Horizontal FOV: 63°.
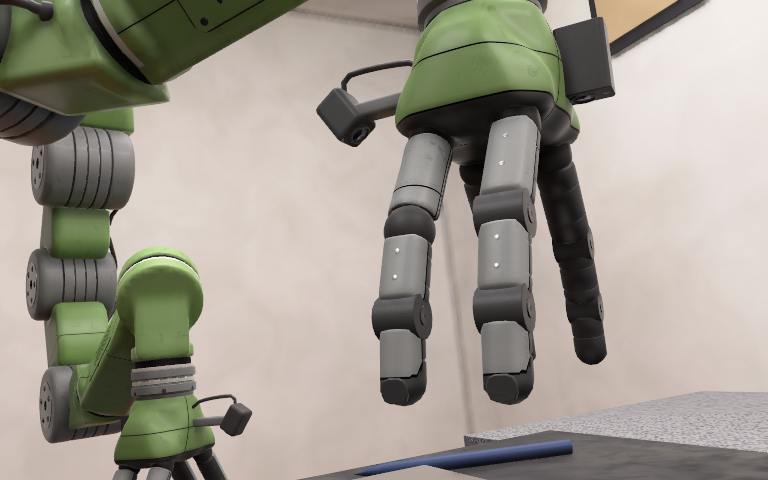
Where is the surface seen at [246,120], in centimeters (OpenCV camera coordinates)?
(-75.5, -65.6, 346.4)

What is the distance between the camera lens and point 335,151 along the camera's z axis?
366.4 centimetres

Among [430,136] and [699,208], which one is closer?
[430,136]

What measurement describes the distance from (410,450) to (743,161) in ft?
7.35

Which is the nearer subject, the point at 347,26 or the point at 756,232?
the point at 756,232

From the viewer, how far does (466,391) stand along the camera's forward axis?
372.0 centimetres

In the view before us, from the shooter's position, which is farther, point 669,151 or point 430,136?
point 669,151

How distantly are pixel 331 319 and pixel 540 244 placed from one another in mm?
1186

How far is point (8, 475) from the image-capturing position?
268.2 centimetres

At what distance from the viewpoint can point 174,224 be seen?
3.19 meters

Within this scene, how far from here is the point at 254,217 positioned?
3.38 metres

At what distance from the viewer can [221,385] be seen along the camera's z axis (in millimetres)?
3130

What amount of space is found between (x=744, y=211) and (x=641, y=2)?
93.6 cm

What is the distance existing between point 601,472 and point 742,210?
204.9cm

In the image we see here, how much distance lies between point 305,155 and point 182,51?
3.28m

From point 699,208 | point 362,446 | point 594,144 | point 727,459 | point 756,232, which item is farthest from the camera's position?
point 362,446

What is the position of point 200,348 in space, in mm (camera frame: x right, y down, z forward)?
(-908, 537, 3122)

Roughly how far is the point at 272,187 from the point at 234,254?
17.03 inches

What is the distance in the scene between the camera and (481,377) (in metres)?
3.58

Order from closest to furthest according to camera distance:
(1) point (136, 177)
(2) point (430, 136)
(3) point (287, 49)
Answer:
1. (2) point (430, 136)
2. (1) point (136, 177)
3. (3) point (287, 49)

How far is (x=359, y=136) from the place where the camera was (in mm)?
321

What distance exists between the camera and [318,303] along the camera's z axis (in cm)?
343.5

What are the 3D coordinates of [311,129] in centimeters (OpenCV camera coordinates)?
(-41.7, -63.5, 362.5)
